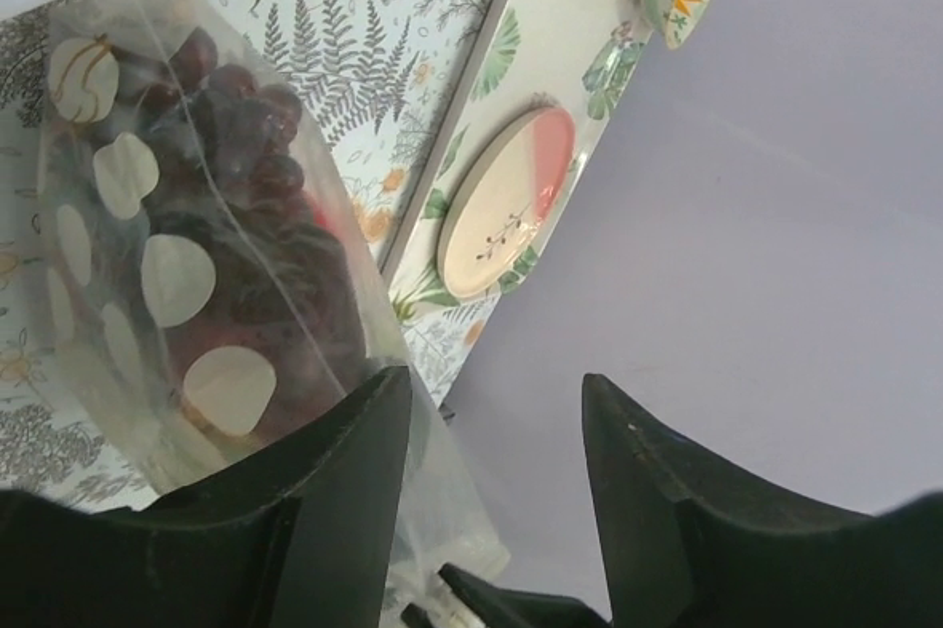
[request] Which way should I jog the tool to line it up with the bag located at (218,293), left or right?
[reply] Left
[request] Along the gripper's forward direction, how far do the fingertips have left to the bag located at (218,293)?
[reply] 1.6 inches
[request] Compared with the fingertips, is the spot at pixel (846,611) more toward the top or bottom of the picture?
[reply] Bottom
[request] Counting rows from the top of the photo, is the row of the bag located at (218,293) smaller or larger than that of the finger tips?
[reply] Smaller
